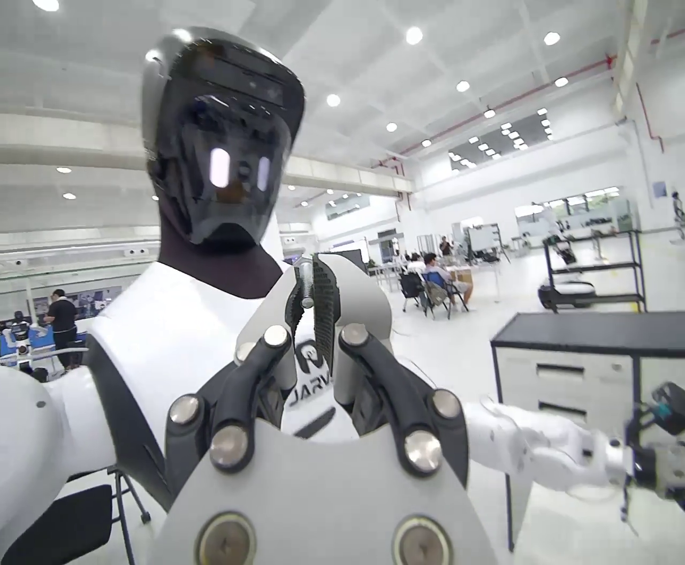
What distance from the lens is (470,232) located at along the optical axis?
6164 mm

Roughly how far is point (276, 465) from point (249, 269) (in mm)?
277

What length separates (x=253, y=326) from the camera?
0.311ft

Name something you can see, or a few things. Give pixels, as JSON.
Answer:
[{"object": "threaded bolt", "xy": [306, 283]}]

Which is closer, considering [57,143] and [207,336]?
[207,336]

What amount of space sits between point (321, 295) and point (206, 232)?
0.238m

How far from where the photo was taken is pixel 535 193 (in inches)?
225.15

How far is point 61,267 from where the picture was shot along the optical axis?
15.928 feet

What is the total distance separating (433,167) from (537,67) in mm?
3013

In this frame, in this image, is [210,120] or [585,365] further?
[585,365]

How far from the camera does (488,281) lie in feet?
18.215

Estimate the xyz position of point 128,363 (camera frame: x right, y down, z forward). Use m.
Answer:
(-0.168, 0.076, 0.211)

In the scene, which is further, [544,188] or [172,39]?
[544,188]

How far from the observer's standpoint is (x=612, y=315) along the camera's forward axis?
860mm

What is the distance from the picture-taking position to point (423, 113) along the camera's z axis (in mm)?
5497

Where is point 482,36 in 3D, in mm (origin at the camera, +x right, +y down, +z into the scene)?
(2494, -3833, 3917)

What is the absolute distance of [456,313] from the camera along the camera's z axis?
193.94 inches

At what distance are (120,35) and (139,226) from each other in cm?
393.3
